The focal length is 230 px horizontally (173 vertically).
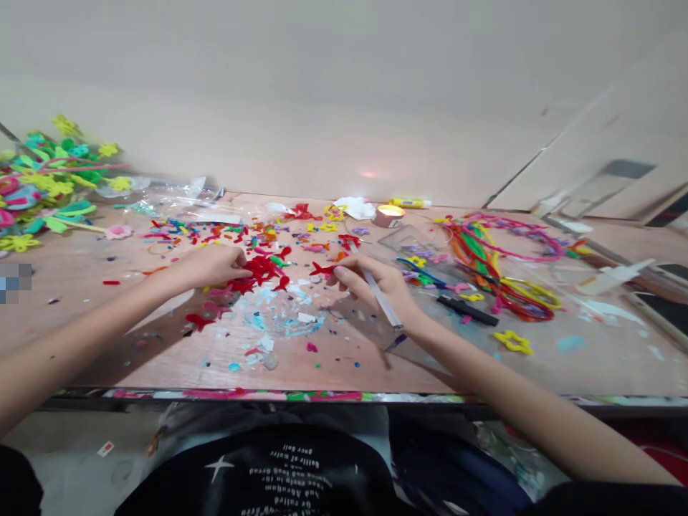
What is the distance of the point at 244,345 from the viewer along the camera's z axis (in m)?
0.25

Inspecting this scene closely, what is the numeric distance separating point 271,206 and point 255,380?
0.41 metres

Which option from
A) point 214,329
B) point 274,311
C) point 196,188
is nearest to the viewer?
point 214,329

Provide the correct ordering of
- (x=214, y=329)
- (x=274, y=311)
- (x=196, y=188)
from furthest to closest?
(x=196, y=188) > (x=274, y=311) > (x=214, y=329)

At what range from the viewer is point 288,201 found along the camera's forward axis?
23.99 inches

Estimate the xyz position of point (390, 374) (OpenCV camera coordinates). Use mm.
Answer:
(49, 174, 272)

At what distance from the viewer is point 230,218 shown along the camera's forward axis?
457mm

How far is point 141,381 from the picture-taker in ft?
0.64

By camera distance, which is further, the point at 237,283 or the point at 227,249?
the point at 237,283

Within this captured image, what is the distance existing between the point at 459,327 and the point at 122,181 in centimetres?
74.0

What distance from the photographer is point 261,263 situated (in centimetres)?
35.9

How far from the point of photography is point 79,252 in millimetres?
297

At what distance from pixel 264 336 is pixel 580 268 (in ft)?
2.12

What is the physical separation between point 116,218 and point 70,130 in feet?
0.84

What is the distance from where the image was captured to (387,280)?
0.25 metres

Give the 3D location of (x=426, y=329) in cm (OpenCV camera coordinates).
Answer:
(7.5, 9.1, 23.9)

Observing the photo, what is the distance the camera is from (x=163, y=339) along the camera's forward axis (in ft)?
0.76

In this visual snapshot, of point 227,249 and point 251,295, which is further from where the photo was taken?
point 251,295

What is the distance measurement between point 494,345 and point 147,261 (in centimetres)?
53.3

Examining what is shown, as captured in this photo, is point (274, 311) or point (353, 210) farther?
point (353, 210)

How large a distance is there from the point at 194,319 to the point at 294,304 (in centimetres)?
13.3

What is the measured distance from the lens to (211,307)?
27.6cm

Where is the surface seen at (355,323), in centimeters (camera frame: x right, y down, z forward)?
(1.3, 11.8, 31.9)
